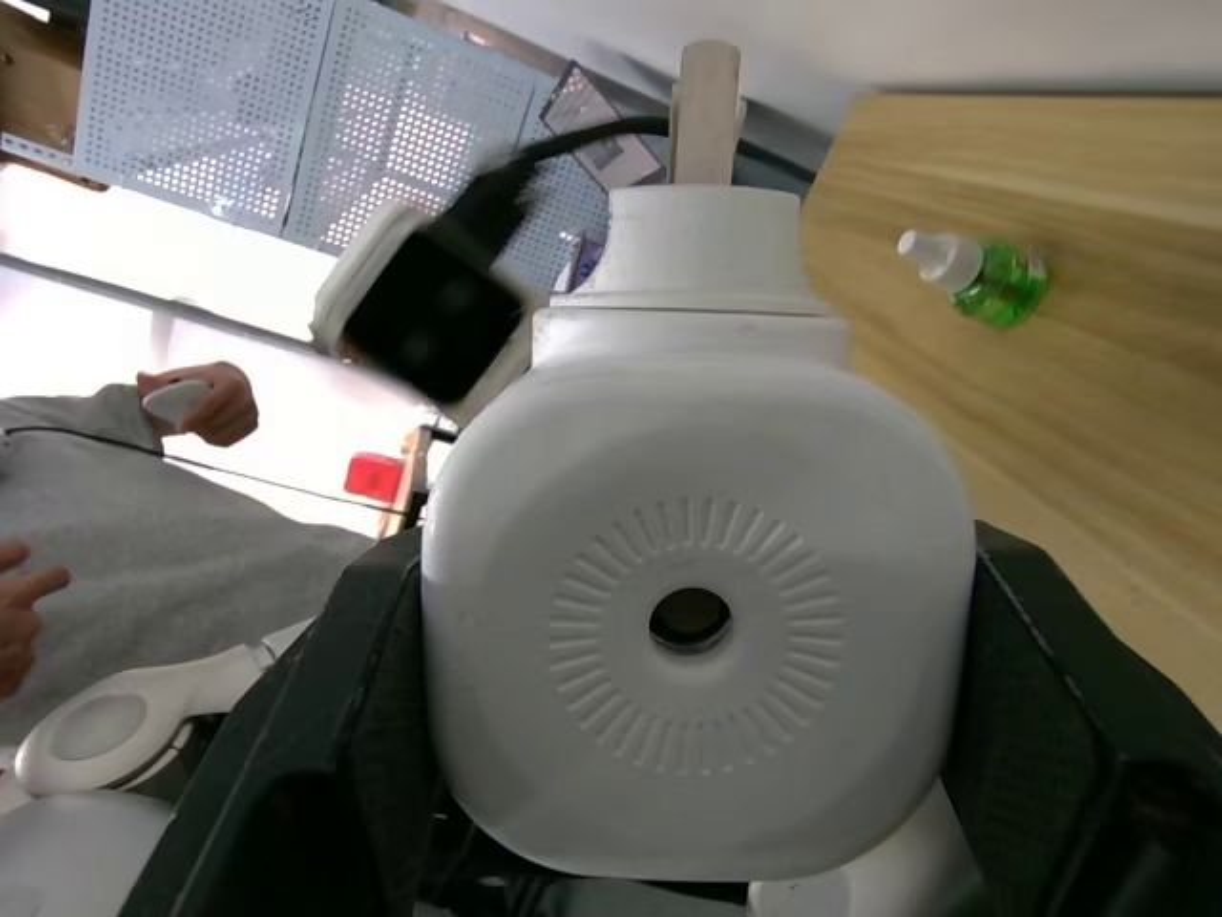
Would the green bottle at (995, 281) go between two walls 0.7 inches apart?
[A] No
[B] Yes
A
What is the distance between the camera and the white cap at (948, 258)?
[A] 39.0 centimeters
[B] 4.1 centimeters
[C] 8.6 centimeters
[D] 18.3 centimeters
A
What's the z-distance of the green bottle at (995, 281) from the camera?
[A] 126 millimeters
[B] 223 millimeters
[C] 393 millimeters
C
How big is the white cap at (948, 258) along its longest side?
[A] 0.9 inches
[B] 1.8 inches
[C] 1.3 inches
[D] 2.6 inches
B
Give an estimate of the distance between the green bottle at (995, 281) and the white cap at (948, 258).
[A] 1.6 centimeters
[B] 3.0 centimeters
B
